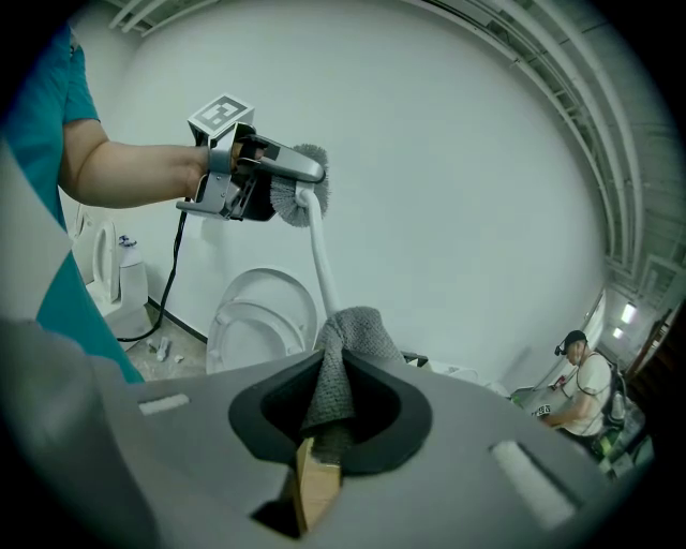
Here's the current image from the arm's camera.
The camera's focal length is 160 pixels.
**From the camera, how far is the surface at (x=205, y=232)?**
64.9 cm.

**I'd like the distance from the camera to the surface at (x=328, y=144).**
52.8 cm.

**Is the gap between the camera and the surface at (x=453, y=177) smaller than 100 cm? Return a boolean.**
True

